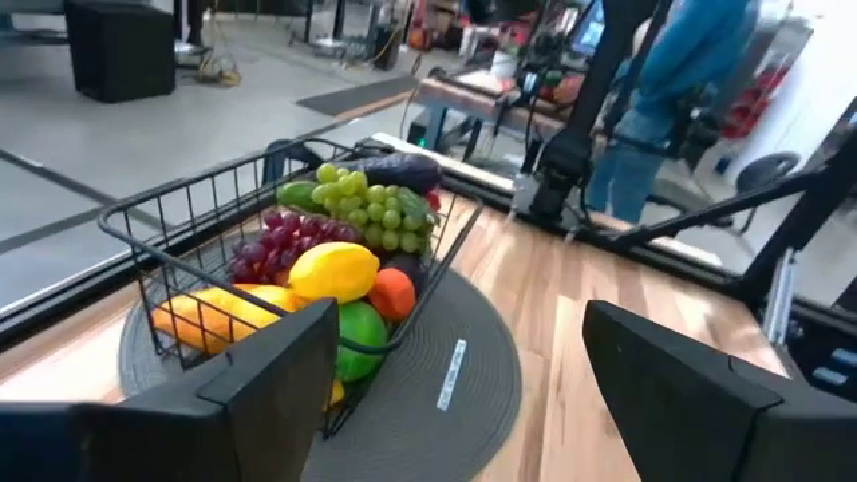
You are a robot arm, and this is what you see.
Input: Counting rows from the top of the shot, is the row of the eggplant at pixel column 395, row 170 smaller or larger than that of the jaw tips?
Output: smaller
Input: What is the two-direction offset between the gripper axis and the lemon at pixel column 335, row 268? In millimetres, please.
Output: left 81, down 70
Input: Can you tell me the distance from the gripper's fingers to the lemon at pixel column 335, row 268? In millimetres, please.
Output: 224
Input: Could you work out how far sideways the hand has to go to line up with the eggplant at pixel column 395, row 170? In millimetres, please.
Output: left 47
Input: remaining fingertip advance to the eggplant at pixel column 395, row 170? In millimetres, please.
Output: 342
